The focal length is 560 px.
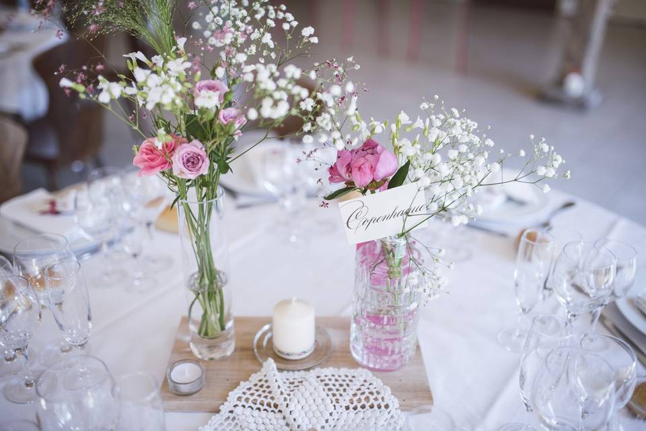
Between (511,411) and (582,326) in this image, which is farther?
(582,326)

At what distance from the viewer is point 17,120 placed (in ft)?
9.82

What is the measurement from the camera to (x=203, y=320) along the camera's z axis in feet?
3.45

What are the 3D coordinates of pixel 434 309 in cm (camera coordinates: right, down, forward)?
(25, 21, 125)

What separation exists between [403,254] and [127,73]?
2079 mm

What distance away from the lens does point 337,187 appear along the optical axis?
1683 mm

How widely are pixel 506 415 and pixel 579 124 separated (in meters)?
4.07

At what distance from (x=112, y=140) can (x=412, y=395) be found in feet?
12.0

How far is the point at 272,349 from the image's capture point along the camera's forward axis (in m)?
1.11

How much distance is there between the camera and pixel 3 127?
1997 millimetres

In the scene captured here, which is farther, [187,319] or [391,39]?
[391,39]

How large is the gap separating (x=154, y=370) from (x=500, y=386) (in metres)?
0.66

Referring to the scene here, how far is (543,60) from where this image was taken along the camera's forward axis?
604cm

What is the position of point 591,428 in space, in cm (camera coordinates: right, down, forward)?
(40, 32, 83)

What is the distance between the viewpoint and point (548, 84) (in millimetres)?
5215

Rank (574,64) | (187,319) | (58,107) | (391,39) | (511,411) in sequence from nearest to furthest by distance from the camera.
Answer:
(511,411)
(187,319)
(58,107)
(574,64)
(391,39)

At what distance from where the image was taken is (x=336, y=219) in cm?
158

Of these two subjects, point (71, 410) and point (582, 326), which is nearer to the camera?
point (71, 410)

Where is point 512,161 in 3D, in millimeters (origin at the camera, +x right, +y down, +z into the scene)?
(1307, -374, 3842)

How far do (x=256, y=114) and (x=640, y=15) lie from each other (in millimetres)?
8256

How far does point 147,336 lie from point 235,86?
0.59 m

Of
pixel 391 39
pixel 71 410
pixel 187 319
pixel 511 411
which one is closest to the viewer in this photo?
pixel 71 410

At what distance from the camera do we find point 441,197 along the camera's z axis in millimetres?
905
